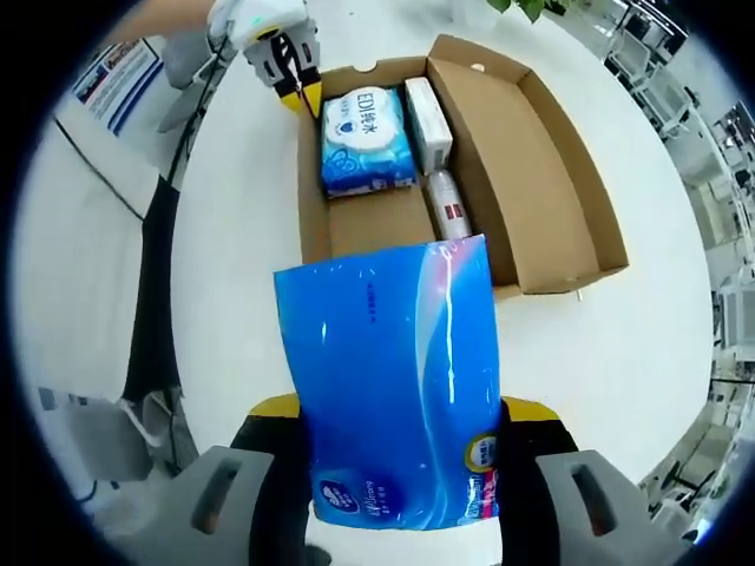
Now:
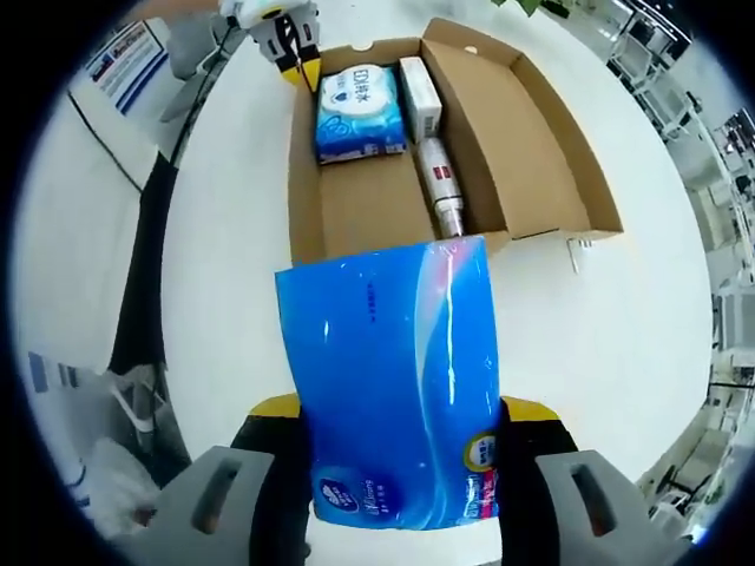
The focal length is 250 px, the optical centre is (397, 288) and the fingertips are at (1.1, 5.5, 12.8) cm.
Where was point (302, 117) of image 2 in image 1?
[306, 145]
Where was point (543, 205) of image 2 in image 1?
[553, 252]
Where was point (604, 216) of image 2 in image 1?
[612, 251]
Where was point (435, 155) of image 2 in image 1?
[446, 191]
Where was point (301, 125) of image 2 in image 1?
[305, 154]
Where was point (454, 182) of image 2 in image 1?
[466, 221]
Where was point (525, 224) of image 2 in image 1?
[535, 275]
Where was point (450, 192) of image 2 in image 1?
[461, 232]
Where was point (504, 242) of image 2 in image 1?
[514, 294]
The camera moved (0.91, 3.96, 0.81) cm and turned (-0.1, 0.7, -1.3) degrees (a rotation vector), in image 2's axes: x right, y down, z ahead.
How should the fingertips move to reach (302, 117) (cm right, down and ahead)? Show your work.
Same point in image 1: (306, 145)
Lens distortion: too large to triangulate
Estimated depth ≈ 19.9 cm
Right of the camera ≈ -9.8 cm
Down from the camera ≈ -17.6 cm
Offset = (right, down, depth) - fingertips = (-9.8, -17.6, 19.9) - (1.1, 5.5, 12.8) = (-10.9, -23.1, 7.1) cm
Between the fingers? no
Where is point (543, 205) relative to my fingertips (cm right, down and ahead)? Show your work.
Same point in image 1: (553, 252)
Lens distortion: too large to triangulate
Estimated depth ≈ 18.2 cm
Right of the camera ≈ 12.7 cm
Down from the camera ≈ -7.2 cm
Offset = (right, down, depth) - fingertips = (12.7, -7.2, 18.2) - (1.1, 5.5, 12.8) = (11.6, -12.7, 5.4) cm
Between the fingers? no
